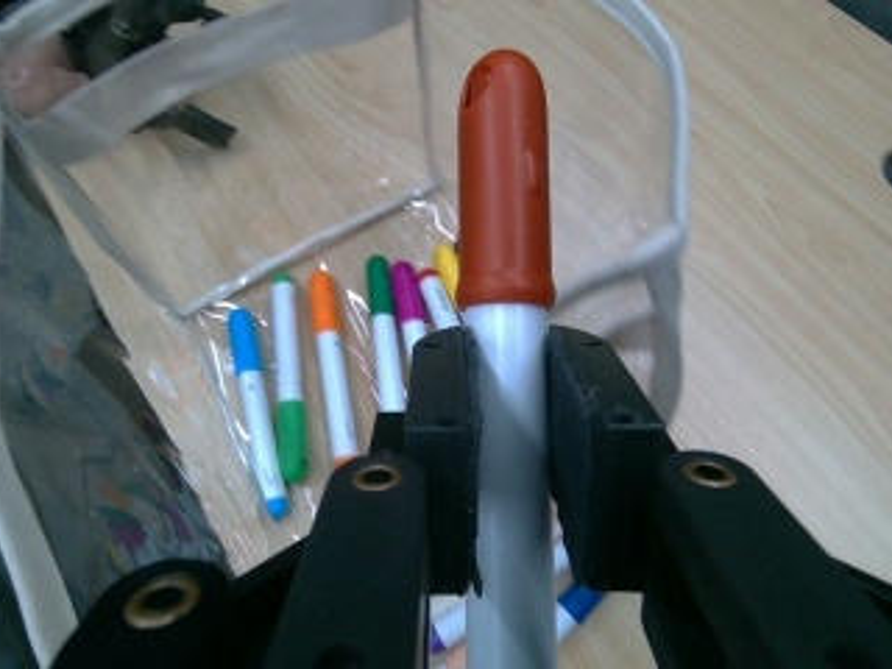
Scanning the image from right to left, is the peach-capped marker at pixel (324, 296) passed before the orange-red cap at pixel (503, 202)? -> No.
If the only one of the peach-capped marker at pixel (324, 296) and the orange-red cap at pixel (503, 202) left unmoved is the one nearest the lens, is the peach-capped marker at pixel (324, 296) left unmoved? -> No.
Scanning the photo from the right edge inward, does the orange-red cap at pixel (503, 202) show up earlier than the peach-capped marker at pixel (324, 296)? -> Yes.
